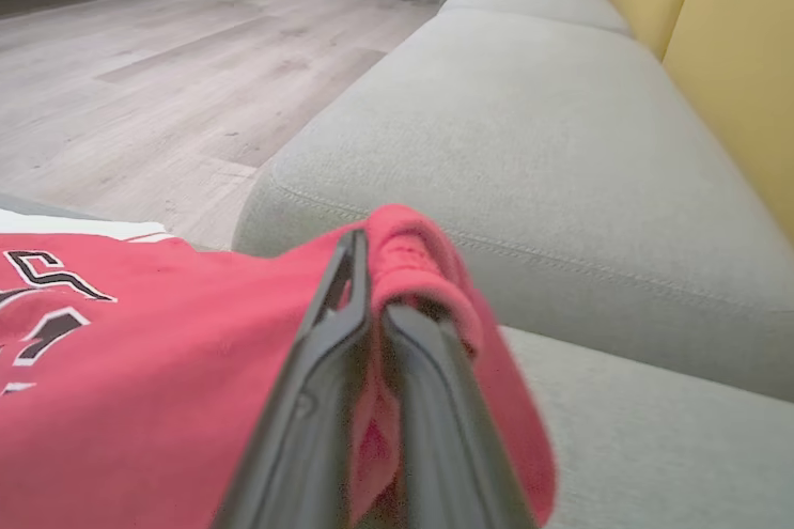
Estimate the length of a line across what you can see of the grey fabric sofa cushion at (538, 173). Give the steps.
True size ≈ 51.1 cm
Edge pixels: (322, 113), (786, 242)
Size in pixels = √((786 − 322)² + (242 − 113)²) = 482 px
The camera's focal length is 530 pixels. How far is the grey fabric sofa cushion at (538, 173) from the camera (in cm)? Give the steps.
Depth = focal length × true size ÷ size in pixels = 530 × 51.1 ÷ 482 = 56.2 cm
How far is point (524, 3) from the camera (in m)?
1.531
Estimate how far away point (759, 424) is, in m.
0.279
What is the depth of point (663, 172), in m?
0.573
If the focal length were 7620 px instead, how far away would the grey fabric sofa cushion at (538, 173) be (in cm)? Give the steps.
Depth = focal length × true size ÷ size in pixels = 7620 × 51.1 ÷ 482 = 807.8 cm
